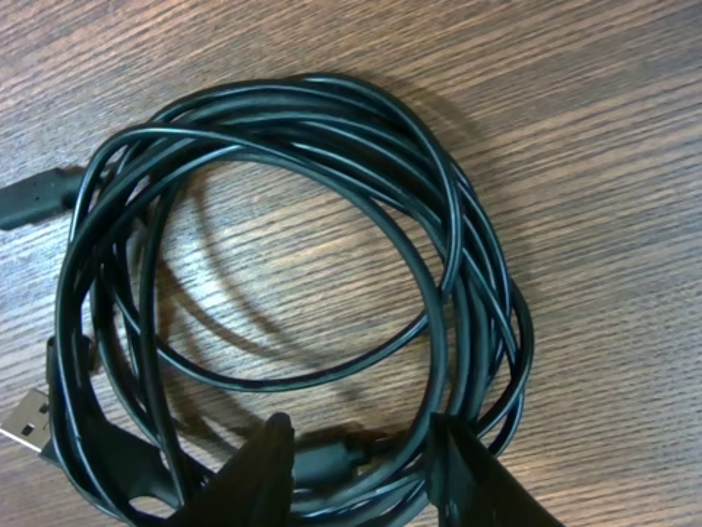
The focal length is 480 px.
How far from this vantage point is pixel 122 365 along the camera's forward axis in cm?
14.3

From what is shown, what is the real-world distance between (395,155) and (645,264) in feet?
0.227

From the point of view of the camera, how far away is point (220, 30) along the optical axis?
0.410 feet

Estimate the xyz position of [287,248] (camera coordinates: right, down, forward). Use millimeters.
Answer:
(-17, -4, 132)

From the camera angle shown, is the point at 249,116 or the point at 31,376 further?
the point at 31,376

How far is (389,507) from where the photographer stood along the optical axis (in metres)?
0.125

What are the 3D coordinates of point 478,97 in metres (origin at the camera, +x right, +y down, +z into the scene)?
(0.032, -0.041, 0.117)

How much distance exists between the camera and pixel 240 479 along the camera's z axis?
6.6cm

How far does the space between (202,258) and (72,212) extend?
36 mm

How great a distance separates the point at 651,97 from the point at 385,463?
0.111m

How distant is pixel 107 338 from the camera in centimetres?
14.0

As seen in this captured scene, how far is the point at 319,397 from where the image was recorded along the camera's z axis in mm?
138

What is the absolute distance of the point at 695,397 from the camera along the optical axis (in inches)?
4.75

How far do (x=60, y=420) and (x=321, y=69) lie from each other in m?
0.110

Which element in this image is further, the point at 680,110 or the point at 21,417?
the point at 21,417

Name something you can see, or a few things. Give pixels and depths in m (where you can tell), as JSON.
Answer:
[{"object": "flat USB plug", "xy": [25, 426]}, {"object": "smaller plug", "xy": [25, 198], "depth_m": 0.138}, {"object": "cables", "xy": [285, 234]}]

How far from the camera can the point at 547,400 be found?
0.127m

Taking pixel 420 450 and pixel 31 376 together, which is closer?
pixel 420 450
